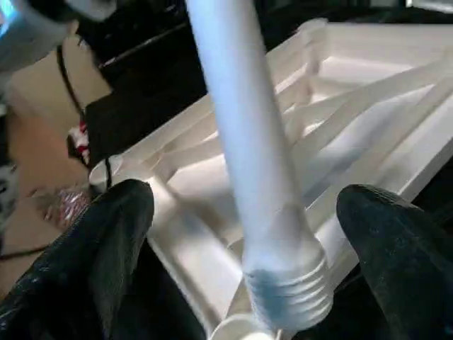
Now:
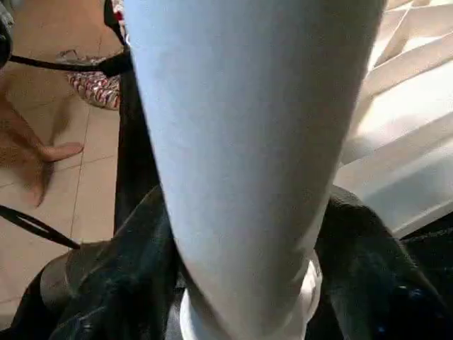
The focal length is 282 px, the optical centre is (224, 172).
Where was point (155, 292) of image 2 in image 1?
on the gripper
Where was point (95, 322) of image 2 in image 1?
on the gripper
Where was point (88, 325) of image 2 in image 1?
on the gripper
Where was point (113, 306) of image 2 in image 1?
on the gripper
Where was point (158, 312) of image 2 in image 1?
on the gripper
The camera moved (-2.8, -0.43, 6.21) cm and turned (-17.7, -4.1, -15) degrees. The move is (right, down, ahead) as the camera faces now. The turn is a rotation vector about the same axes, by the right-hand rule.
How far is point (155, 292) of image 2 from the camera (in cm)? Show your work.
Match in image 1: it moves with the camera, so can't triangulate
Depth by eye ~ 6.4 cm
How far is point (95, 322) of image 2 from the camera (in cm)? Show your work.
Match in image 1: it moves with the camera, so can't triangulate
Depth by eye ~ 5.2 cm
